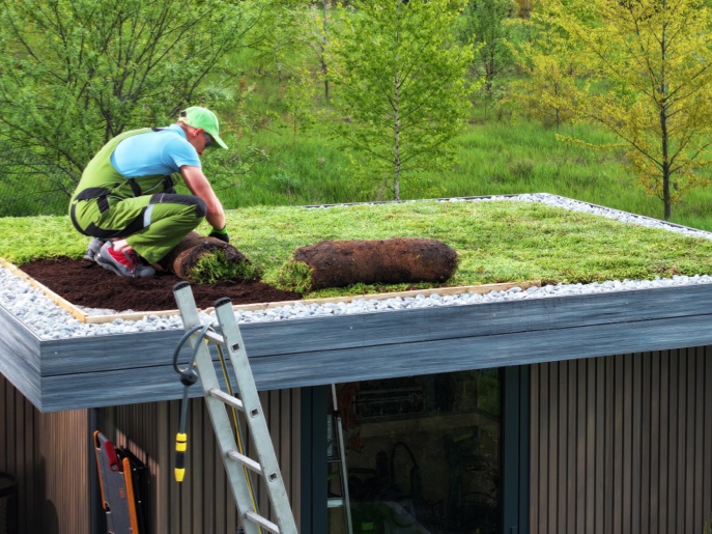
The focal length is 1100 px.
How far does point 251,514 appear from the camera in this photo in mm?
4521

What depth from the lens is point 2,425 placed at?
8.52 meters

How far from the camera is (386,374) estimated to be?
18.9 feet

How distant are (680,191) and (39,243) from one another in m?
10.5

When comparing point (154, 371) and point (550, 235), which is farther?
point (550, 235)

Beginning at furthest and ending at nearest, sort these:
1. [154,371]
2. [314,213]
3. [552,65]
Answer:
[552,65] → [314,213] → [154,371]

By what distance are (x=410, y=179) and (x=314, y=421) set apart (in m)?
10.2

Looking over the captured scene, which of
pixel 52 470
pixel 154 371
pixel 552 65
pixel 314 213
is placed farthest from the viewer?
pixel 552 65

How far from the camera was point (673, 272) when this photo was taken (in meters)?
7.07

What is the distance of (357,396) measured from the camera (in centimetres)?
659

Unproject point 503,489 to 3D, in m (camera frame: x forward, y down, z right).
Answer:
(6.95, 1.41, 0.93)

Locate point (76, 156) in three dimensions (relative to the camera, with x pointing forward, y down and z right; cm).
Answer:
(1430, -144, -364)

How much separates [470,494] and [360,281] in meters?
1.57

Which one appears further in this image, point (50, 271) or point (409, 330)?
point (50, 271)

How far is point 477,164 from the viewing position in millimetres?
21009

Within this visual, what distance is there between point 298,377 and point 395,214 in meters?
4.41

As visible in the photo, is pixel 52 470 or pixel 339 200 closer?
pixel 52 470

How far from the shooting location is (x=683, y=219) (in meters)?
17.5

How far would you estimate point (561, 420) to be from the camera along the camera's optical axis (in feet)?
23.1

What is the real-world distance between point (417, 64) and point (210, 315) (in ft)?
33.7

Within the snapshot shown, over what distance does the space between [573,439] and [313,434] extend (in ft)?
5.90

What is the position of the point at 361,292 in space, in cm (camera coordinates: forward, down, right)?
(646, 15, 3)

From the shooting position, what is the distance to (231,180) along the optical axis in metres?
15.5
